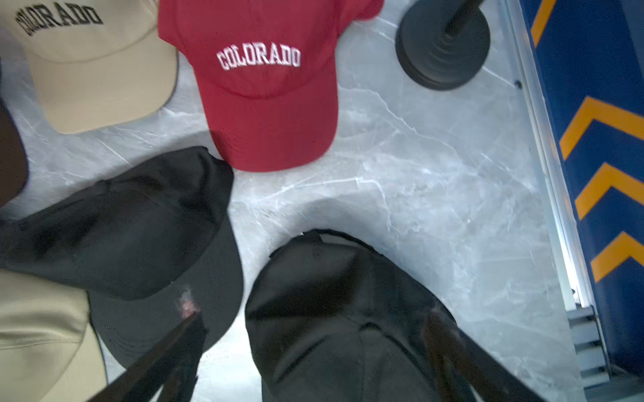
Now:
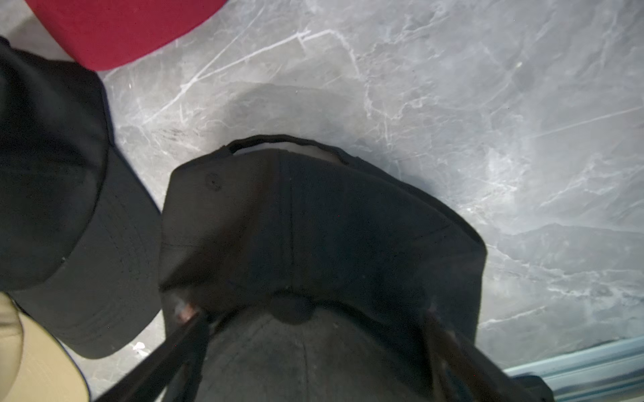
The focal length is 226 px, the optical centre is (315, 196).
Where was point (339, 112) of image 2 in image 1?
[372, 223]
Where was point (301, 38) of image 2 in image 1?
[357, 180]
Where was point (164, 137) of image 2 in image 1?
[261, 213]
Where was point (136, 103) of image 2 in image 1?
[250, 190]
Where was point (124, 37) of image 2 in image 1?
[265, 160]
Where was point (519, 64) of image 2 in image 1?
[469, 221]
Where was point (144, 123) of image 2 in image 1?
[251, 203]
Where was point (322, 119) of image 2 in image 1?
[361, 225]
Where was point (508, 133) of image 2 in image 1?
[464, 256]
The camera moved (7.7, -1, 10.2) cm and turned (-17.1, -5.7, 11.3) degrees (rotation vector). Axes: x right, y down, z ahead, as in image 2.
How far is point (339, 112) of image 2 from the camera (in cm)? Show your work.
Match in image 1: (372, 223)
Lens distortion: small
Corrected for the turn = (372, 223) rotated by (17.1, 5.7, -11.3) degrees = (395, 140)
Parallax in x = 395 − 339 = 56 px
Pixels from centre = 395 − 315 = 80 px
Depth = (focal length × move right − pixels from centre × move ahead) ÷ parallax = (226 × 7.7 − 80 × 10.2) ÷ 56 = (1740.2 − 816) ÷ 56 = 924.2 ÷ 56 = 16.5 cm
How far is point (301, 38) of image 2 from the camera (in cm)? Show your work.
Match in image 1: (357, 180)
Lens distortion: small, but non-square pixels can throw off triangulation
Estimated depth ≈ 15.5 cm
